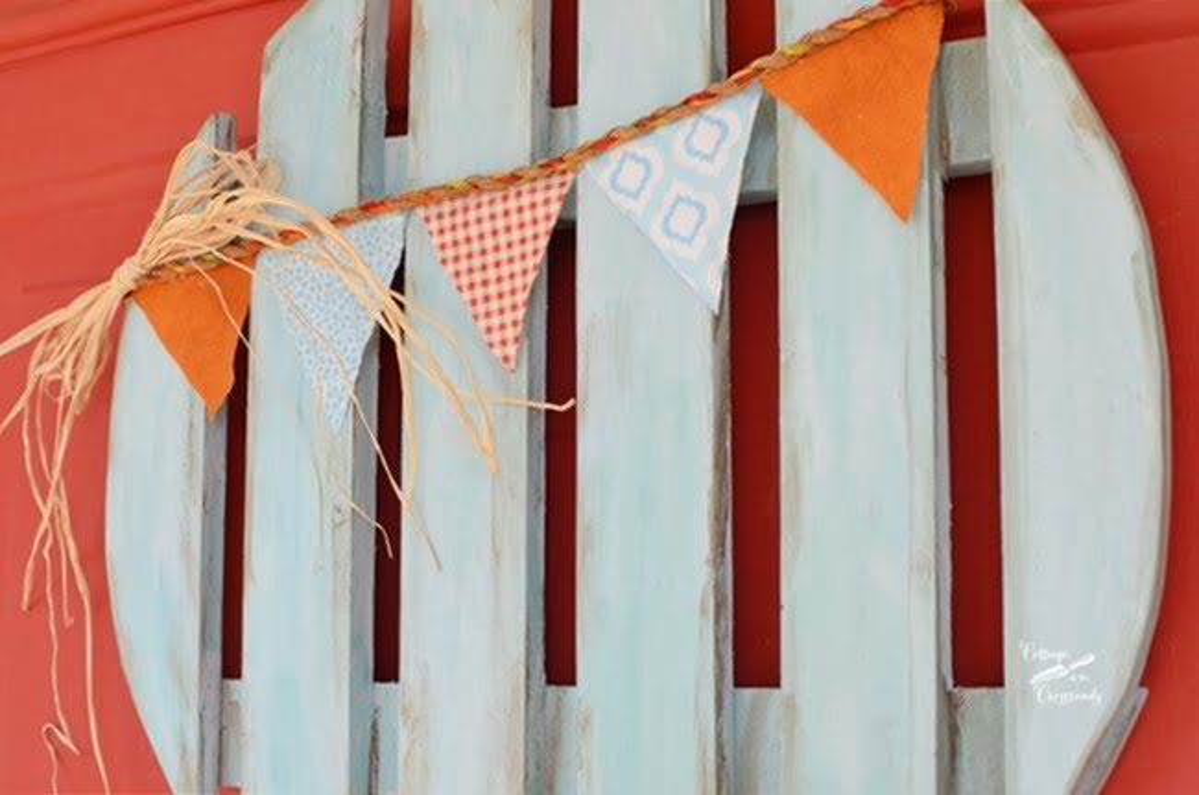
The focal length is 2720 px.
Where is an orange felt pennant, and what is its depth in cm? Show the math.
Position in the image: (200, 325)
Edge pixels: (192, 273), (214, 415)
Size in pixels = √((214 - 192)² + (415 - 273)²) = 144 px
Actual size ≈ 9.1 cm
Depth = focal length · actual size / size in pixels = 2720 · 9.1 / 144 = 171.9 cm
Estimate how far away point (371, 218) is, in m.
1.66
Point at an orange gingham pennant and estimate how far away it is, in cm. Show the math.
Position in the image: (497, 253)
Edge pixels: (487, 345), (508, 189)
Size in pixels = √((508 - 487)² + (345 - 189)²) = 157 px
Actual size ≈ 9.3 cm
Depth = focal length · actual size / size in pixels = 2720 · 9.3 / 157 = 161.1 cm
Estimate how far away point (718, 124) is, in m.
1.54
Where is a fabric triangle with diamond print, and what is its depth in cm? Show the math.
Position in the image: (685, 187)
Edge pixels: (674, 268), (700, 111)
Size in pixels = √((700 - 674)² + (268 - 111)²) = 159 px
Actual size ≈ 9.0 cm
Depth = focal length · actual size / size in pixels = 2720 · 9.0 / 159 = 154.0 cm
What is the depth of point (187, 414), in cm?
172.2
